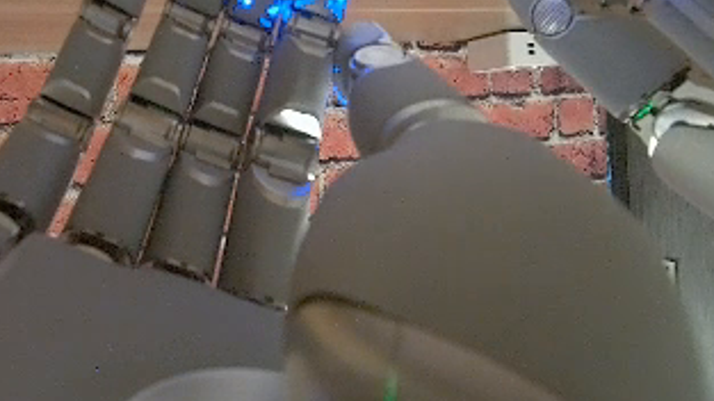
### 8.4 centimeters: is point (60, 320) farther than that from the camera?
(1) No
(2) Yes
1

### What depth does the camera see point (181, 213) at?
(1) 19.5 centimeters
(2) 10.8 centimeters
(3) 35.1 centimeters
2

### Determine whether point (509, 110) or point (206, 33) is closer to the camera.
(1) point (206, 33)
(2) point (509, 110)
1

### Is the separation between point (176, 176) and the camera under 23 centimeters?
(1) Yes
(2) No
1

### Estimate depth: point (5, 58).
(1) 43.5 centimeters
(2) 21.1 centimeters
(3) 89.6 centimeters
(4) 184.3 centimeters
1

